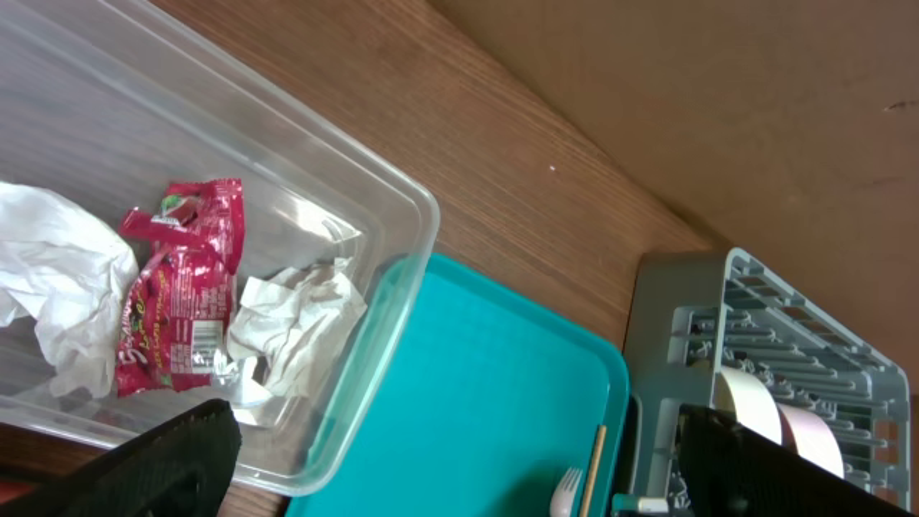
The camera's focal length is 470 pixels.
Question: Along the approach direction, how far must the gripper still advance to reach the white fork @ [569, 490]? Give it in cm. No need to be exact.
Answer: Approximately 23 cm.

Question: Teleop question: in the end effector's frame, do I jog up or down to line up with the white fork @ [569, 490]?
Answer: Down.

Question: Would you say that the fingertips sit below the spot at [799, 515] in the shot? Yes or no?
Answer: No.

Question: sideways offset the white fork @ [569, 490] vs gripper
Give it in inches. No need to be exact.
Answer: Right by 4 in.

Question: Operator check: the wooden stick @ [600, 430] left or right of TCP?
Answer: Right.

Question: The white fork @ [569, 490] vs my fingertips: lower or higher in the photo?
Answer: Lower.

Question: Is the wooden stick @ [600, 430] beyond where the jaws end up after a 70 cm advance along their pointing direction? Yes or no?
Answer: No.

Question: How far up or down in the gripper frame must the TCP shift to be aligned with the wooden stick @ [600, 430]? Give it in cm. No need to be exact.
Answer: Down by 30 cm.

